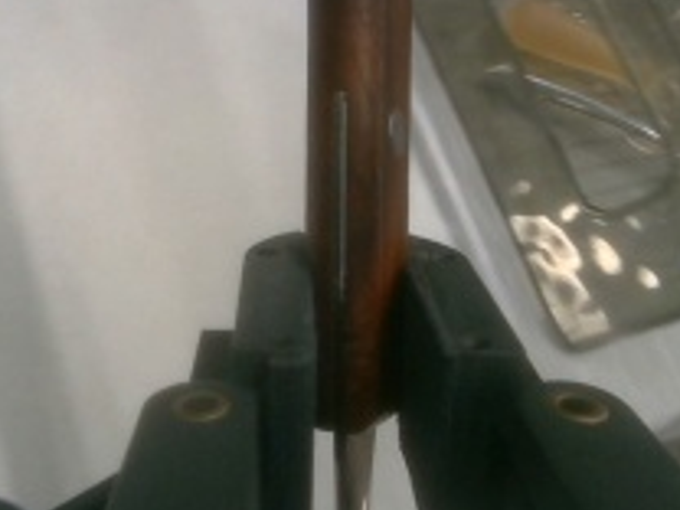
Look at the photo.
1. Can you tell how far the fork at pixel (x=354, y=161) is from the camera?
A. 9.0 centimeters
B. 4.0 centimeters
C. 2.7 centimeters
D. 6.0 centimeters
A.
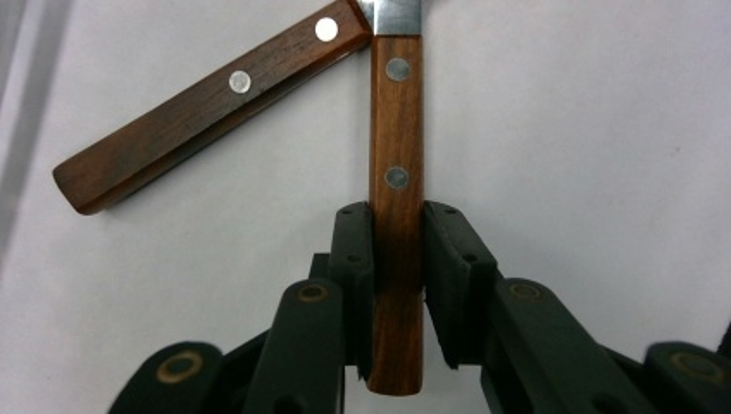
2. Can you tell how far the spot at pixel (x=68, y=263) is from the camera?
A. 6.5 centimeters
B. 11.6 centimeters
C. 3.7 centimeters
B.
